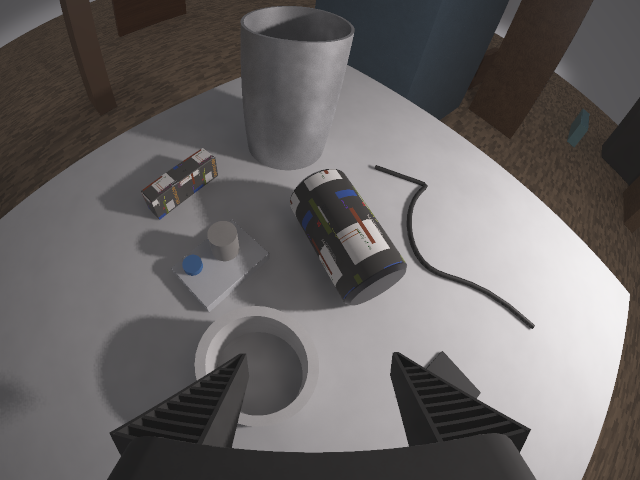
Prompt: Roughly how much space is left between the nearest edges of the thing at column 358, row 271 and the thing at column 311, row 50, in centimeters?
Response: 6 cm

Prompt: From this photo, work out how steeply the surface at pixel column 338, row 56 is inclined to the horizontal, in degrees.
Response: 89°

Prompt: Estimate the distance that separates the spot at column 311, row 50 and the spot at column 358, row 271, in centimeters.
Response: 20 cm

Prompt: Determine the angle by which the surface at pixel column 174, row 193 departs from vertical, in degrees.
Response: 1°

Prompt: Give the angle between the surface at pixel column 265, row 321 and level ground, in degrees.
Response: 89°

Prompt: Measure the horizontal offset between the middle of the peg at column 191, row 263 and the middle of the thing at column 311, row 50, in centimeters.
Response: 21 cm

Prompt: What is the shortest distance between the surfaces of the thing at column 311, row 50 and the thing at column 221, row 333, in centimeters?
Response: 19 cm

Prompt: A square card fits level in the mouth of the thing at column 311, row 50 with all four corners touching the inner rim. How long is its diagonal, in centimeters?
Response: 11 cm

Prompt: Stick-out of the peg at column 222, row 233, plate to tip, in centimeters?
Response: 3 cm

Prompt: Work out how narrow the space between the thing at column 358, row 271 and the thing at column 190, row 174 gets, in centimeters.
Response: 10 cm

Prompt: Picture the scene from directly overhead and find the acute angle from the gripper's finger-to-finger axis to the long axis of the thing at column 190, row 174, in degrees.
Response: 51°

